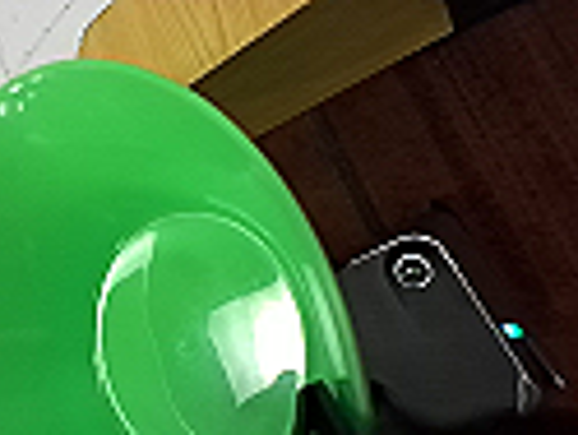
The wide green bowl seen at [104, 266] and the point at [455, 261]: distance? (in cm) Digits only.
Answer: 55.0
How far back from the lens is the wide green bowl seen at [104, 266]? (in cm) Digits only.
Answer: 18.7
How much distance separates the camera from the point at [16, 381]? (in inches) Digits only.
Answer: 6.9
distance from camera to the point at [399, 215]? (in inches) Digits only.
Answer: 37.1
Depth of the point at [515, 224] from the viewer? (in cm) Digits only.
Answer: 84.7
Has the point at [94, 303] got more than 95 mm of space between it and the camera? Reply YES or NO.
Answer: YES.
